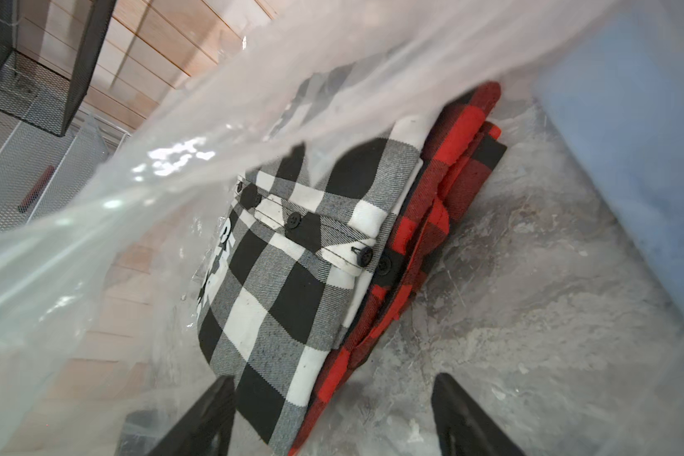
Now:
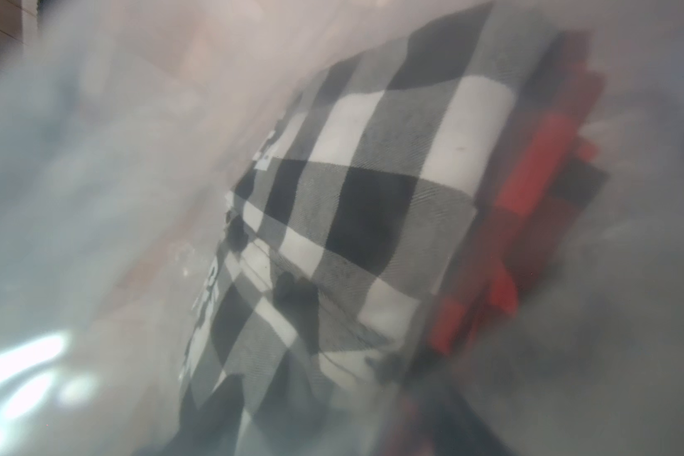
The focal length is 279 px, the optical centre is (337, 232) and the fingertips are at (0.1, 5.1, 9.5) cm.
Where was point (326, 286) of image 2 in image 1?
[326, 213]
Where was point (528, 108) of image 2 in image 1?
[455, 101]
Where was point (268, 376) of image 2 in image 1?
[281, 281]
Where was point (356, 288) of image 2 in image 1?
[347, 208]
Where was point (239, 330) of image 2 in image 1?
[255, 259]
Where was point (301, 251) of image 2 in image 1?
[307, 196]
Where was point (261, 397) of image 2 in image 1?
[275, 296]
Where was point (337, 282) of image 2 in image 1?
[334, 208]
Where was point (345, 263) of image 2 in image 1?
[339, 198]
